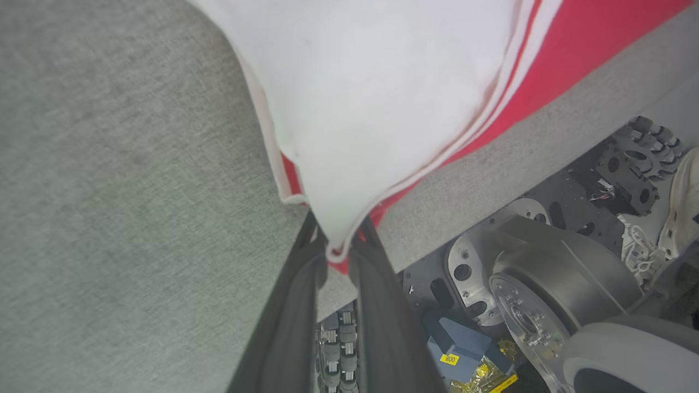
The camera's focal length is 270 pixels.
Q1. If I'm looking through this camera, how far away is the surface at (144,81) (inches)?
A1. Around 3.7 inches

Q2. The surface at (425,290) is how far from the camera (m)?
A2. Around 0.415 metres

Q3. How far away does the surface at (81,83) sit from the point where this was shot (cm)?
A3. Around 8.9 centimetres

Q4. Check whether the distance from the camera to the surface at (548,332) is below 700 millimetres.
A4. Yes

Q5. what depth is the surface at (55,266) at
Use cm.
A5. Around 10.2 centimetres

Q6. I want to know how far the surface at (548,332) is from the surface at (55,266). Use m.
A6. Around 0.421 metres

